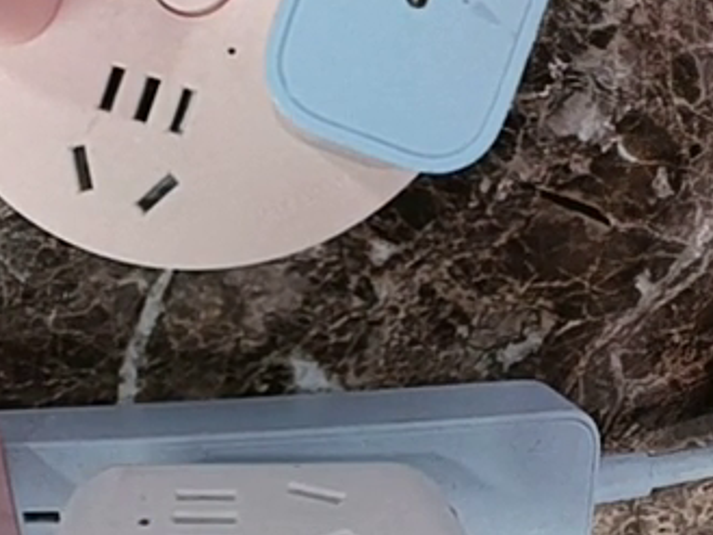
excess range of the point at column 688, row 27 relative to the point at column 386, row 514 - 2.4 in
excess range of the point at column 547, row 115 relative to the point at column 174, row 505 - 2.4 in
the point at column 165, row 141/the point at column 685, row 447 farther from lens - the point at column 685, row 447
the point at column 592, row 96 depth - 6.0 in
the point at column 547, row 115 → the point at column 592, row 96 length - 0.5 in
